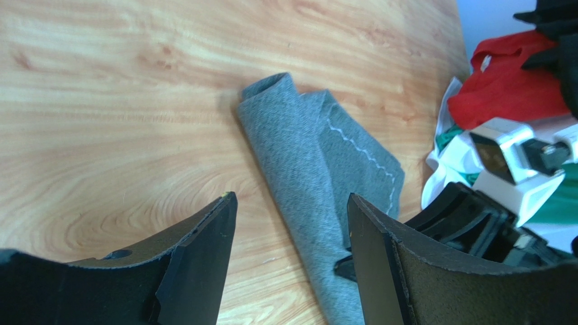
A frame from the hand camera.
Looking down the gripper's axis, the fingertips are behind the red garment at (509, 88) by eleven inches.
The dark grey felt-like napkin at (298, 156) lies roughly three inches from the fingertips.
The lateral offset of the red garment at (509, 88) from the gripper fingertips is thirteen inches right.
